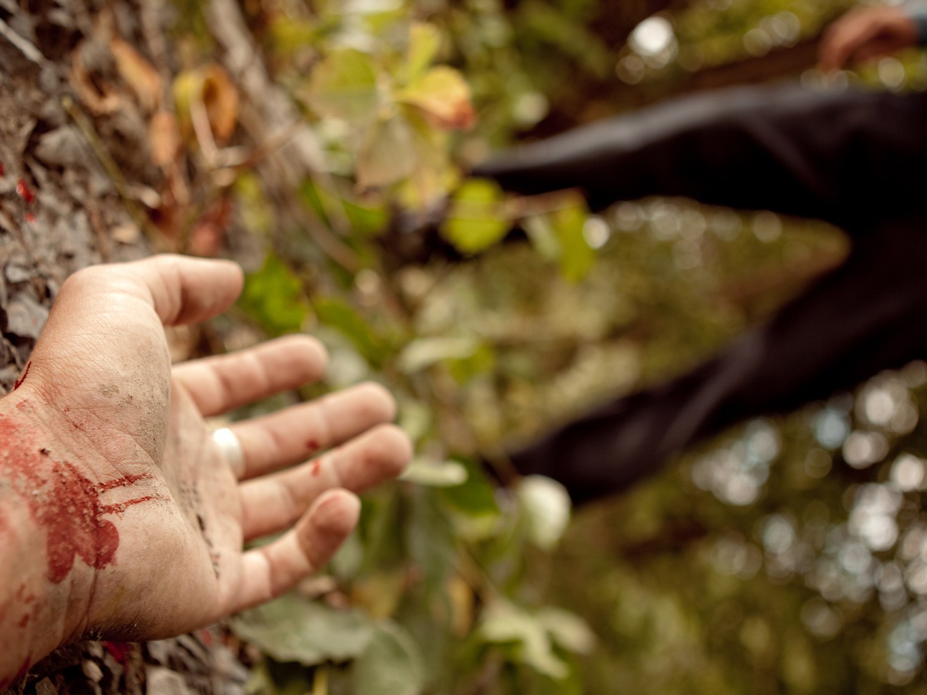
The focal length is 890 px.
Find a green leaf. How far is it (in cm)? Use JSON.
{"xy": [304, 630], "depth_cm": 37.3}
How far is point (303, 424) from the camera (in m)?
0.394
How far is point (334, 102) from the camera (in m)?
0.409
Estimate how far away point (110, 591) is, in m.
0.255
